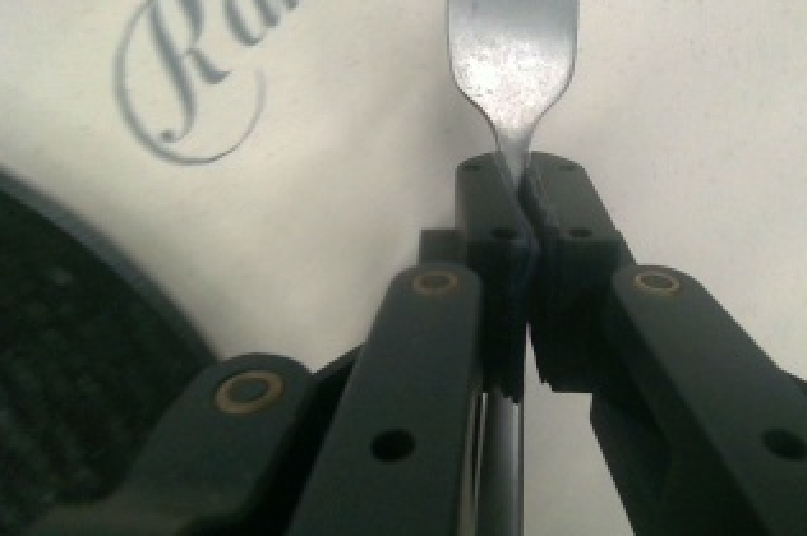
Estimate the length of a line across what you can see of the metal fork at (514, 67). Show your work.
True span: about 2.4 cm
Opposite edges: (453, 67), (573, 67)
Apparent span = 573 - 453 = 120 px
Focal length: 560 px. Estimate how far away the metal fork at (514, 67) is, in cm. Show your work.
Distance from the camera = focal length * true span / apparent span = 560 * 2.4 / 120 = 11.2 cm
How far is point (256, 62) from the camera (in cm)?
12.1
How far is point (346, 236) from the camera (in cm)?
13.1
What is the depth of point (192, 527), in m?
0.05
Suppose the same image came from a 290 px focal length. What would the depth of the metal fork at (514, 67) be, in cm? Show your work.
Distance from the camera = focal length * true span / apparent span = 290 * 2.4 / 120 = 5.8 cm
